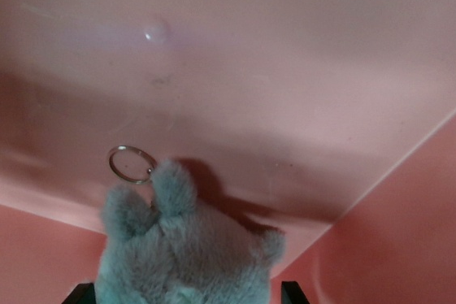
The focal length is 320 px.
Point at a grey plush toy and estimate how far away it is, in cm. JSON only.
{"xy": [182, 285], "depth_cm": 13.1}
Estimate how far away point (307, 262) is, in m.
0.189
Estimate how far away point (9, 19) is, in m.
0.113
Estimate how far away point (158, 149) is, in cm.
14.8
